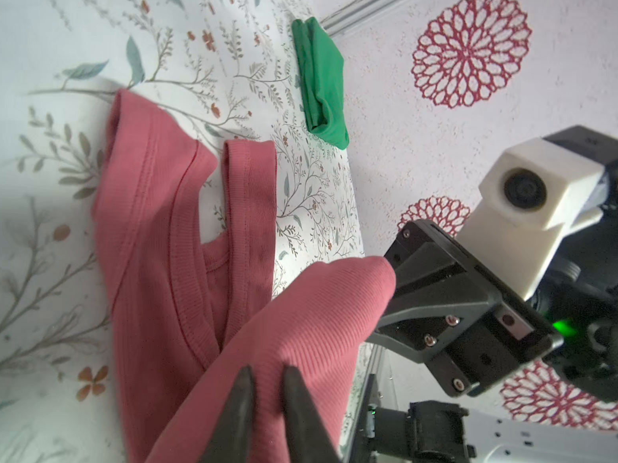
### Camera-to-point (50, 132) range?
10.4 cm

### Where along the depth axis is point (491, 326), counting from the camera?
18.1 cm

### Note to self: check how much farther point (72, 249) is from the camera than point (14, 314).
2.0 cm

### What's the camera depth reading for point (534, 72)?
60.0 cm

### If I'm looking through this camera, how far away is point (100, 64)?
12.9 cm

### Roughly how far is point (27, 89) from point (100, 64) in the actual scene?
4.2 cm

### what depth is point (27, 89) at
9.8 cm

